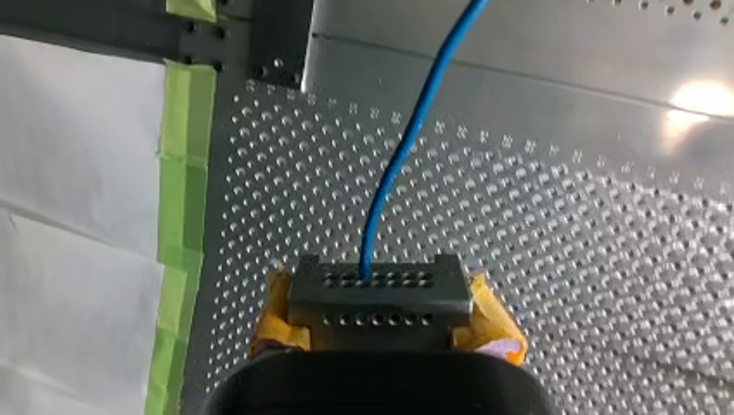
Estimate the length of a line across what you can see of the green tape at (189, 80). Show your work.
Real size ≈ 4.9 cm
Edge pixels: (160, 238), (204, 241)
Apparent size = √((204 - 160)² + (241 - 238)²) = 44 px
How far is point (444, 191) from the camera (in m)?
0.480
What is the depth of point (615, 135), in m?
0.436
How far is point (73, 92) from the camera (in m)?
0.526
